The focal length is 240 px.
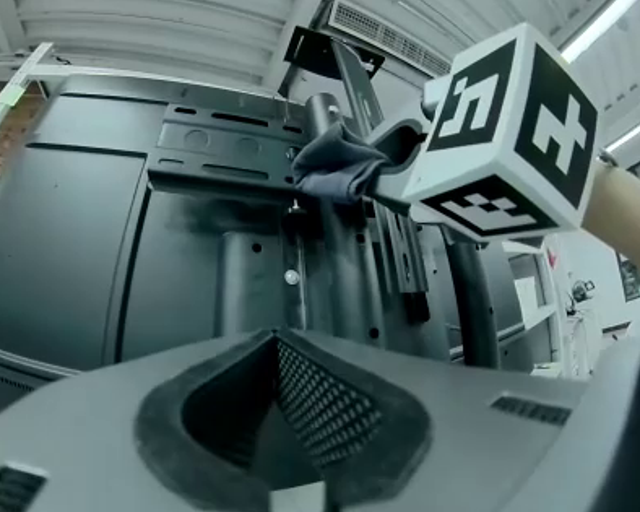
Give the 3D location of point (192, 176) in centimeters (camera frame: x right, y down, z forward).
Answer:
(-14.2, -8.7, 23.9)

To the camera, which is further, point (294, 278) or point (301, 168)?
point (294, 278)

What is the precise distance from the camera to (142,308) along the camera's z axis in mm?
247

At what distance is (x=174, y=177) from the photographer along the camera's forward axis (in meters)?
0.232

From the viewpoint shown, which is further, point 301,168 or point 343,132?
point 301,168

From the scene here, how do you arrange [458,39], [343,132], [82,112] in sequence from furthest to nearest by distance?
[458,39] → [82,112] → [343,132]

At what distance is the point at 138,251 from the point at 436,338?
17.71 inches

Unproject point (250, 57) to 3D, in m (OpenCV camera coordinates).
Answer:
(-0.440, -1.395, 1.329)

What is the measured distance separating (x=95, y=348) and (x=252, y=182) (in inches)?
10.78

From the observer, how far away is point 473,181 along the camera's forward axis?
0.091m

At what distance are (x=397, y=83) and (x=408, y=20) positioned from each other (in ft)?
1.518

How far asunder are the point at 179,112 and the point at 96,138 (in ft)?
0.580

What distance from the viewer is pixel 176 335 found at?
0.842 ft

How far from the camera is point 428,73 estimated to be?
1.341 metres

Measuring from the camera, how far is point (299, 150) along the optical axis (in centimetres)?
31.7

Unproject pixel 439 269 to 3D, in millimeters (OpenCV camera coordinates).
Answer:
(231, 30, 475)

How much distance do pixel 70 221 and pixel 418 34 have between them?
2.111 m

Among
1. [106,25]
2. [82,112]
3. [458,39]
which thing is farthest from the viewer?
[458,39]

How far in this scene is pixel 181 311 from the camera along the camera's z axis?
267mm

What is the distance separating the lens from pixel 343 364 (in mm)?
85

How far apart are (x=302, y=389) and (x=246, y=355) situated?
25 mm

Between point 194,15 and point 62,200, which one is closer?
point 62,200

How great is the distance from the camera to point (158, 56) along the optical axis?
1.129m
